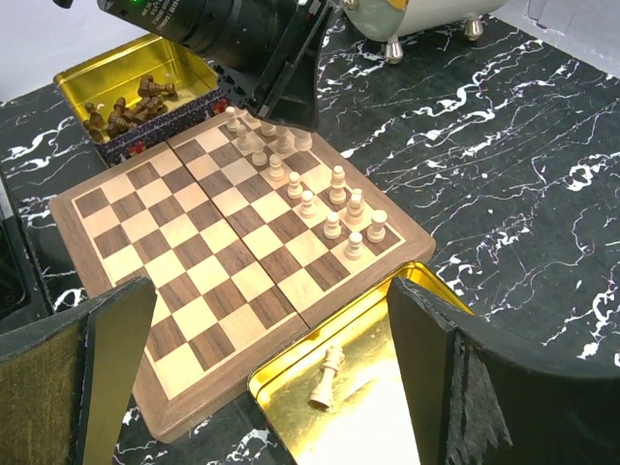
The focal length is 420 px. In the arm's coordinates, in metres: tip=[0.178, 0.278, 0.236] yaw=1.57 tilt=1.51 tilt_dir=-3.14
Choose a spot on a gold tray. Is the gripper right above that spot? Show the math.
Gold tray: at (322, 436)
Where the gripper would land: (305, 426)
Offset right in the picture ≈ 0.012 m
Offset up in the picture ≈ -0.008 m
Picture right, in the arm's axes = (cos(yaw), sin(yaw)) = (cos(1.57), sin(1.57)) = (0.001, 1.000)
Picture up, in the arm's axes = (-sin(yaw), cos(yaw)) = (-1.000, 0.001)
Move = offset right * picture right + offset up * picture up = 0.012 * (0.001, 1.000) + (-0.008) * (-1.000, 0.001) = (0.008, 0.012) m
Goal = tip + move = (0.178, 0.278) + (0.008, 0.012) = (0.186, 0.290) m
Distance to move = sqrt(0.008^2 + 0.012^2) = 0.014 m
Lined up (within 0.02 m)? 0.014 < 0.02, so yes
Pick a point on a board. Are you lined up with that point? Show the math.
Board: at (182, 218)
Where the gripper would land: (305, 426)
Offset right in the picture ≈ -0.114 m
Offset up in the picture ≈ 0.192 m
Picture right, in the arm's axes = (cos(yaw), sin(yaw)) = (cos(1.57), sin(1.57)) = (0.001, 1.000)
Picture up, in the arm's axes = (-sin(yaw), cos(yaw)) = (-1.000, 0.001)
Move = offset right * picture right + offset up * picture up = -0.114 * (0.001, 1.000) + 0.192 * (-1.000, 0.001) = (-0.192, -0.114) m
Goal = tip + move = (0.178, 0.278) + (-0.192, -0.114) = (-0.014, 0.164) m
Distance to move = sqrt((-0.192)^2 + (-0.114)^2) = 0.223 m
Lined up (within 0.02 m)? 0.223 >= 0.02, so no
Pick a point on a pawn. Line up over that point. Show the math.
Pawn: at (294, 184)
Where the gripper would land: (305, 426)
Offset right in the picture ≈ 0.000 m
Offset up in the picture ≈ 0.209 m
Picture right, in the arm's axes = (cos(yaw), sin(yaw)) = (cos(1.57), sin(1.57)) = (0.001, 1.000)
Picture up, in the arm's axes = (-sin(yaw), cos(yaw)) = (-1.000, 0.001)
Move = offset right * picture right + offset up * picture up = 0.000 * (0.001, 1.000) + 0.209 * (-1.000, 0.001) = (-0.209, 0.000) m
Goal = tip + move = (0.178, 0.278) + (-0.209, 0.000) = (-0.031, 0.278) m
Distance to move = sqrt((-0.209)^2 + 0.000^2) = 0.209 m
Lined up already (within 0.02 m)? 0.209 >= 0.02, so no
